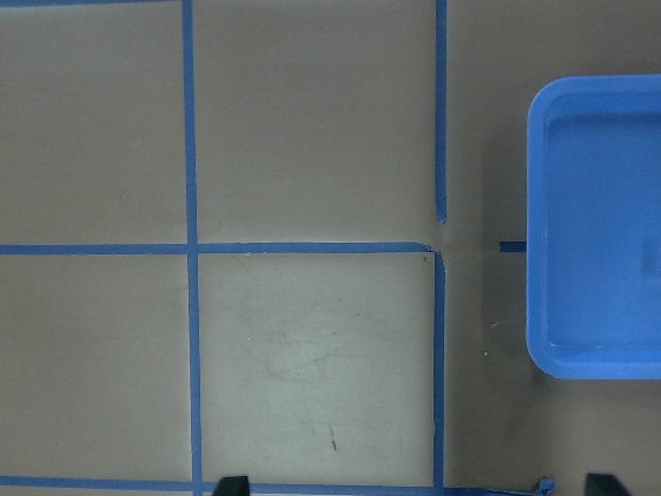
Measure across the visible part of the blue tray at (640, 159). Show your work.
Physical size ≈ 26.5 cm
Edges: (639, 75), (639, 377)
Size in the image = 377 − 75 = 302 px
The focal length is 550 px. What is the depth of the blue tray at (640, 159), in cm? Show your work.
Distance = focal length × physical size / size in the image = 550 × 26.5 / 302 = 48.3 cm
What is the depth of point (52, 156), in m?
0.541
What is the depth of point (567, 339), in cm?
52.1
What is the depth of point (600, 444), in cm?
52.6
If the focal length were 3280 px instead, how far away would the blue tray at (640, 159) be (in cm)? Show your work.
Distance = focal length × physical size / size in the image = 3280 × 26.5 / 302 = 287.8 cm
